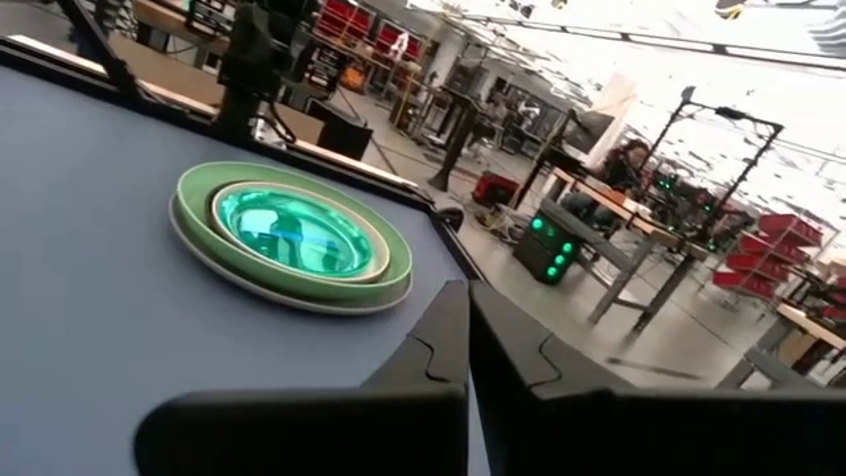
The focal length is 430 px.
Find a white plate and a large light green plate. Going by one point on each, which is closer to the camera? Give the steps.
White plate: at (368, 277), depth ≈ 40.9 cm
Large light green plate: at (209, 176), depth ≈ 45.8 cm
Comparison: 40.9 < 45.8
Closer: white plate
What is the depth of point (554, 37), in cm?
517.5
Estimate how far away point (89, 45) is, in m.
0.595
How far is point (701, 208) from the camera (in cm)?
360.9
